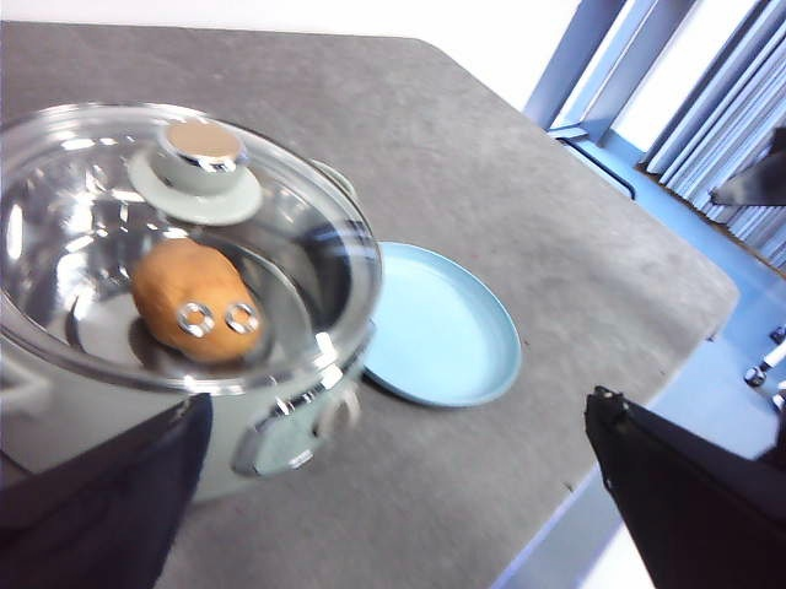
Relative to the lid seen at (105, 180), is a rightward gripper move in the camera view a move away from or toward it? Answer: away from
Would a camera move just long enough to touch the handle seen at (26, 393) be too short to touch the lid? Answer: yes
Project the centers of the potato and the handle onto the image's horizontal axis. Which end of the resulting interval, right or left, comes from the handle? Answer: left
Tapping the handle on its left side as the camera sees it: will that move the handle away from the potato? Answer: no
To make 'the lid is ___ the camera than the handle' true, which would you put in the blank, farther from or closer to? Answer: farther from
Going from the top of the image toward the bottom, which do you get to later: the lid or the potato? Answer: the potato
